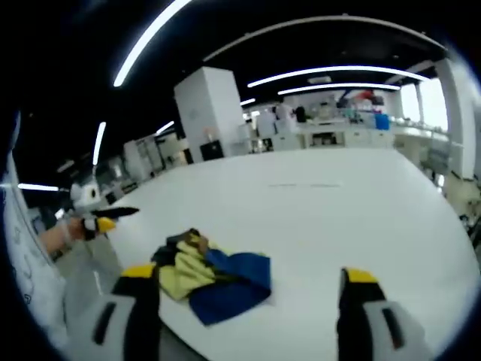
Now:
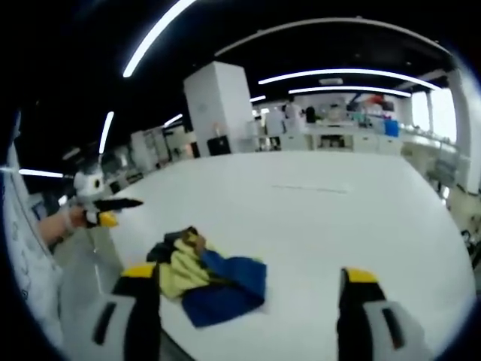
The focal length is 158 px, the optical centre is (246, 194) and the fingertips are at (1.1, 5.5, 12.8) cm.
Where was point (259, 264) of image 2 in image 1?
[264, 257]
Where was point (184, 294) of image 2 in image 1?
[191, 294]
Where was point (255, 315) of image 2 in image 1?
[263, 308]
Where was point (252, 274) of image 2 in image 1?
[257, 267]
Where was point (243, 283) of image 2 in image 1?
[248, 277]
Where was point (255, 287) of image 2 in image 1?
[262, 280]
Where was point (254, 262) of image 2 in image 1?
[258, 256]
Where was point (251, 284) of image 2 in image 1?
[257, 277]
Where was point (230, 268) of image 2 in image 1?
[235, 264]
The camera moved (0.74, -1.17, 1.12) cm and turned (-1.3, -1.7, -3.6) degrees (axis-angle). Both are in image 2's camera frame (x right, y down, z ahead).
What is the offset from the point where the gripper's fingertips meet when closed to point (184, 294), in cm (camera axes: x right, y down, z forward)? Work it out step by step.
In image 1: (191, 294)
Lens distortion: too large to triangulate
Depth by eye ≈ 23.3 cm
Right of the camera ≈ -11.5 cm
Down from the camera ≈ 18.5 cm
Offset = (right, down, depth) - fingertips = (-11.5, 18.5, 23.3) - (1.1, 5.5, 12.8) = (-12.6, 13.0, 10.5) cm
Would the fingertips close on that exact spot? no
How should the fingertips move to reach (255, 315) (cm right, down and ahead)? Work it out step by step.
In image 1: (263, 308)
Lens distortion: too large to triangulate
Depth by eye ≈ 19.3 cm
Right of the camera ≈ 1.4 cm
Down from the camera ≈ 18.8 cm
Offset = (right, down, depth) - fingertips = (1.4, 18.8, 19.3) - (1.1, 5.5, 12.8) = (0.3, 13.3, 6.5) cm
Would the fingertips close on that exact spot? no
